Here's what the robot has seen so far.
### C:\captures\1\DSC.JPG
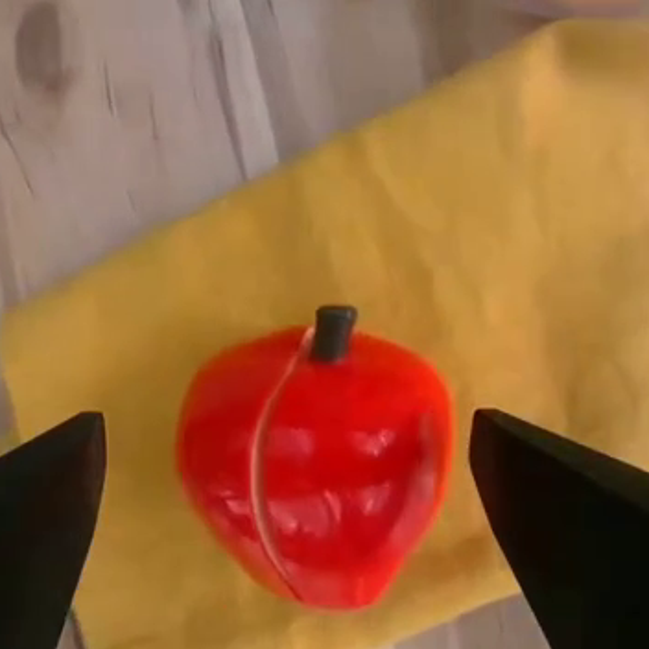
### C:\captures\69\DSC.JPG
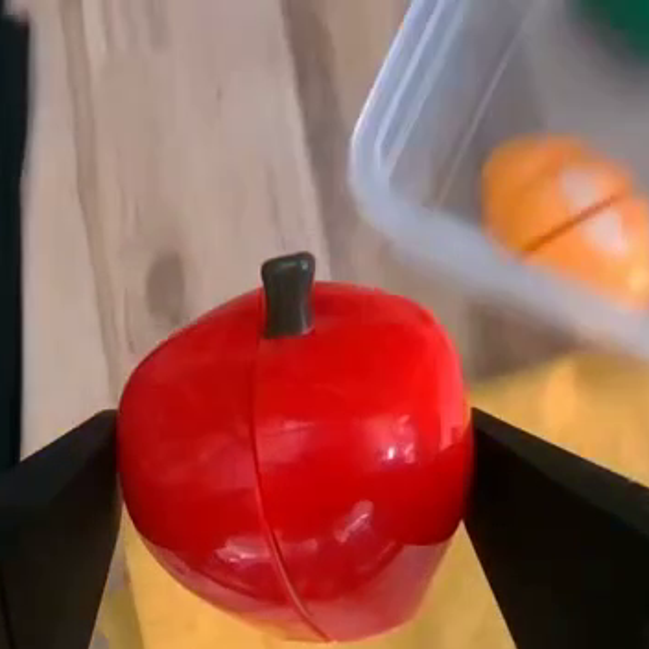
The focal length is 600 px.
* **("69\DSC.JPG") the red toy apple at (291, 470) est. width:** 5.5cm.
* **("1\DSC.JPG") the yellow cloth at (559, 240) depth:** 14.3cm.
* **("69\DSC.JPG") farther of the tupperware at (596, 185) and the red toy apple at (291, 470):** The tupperware.
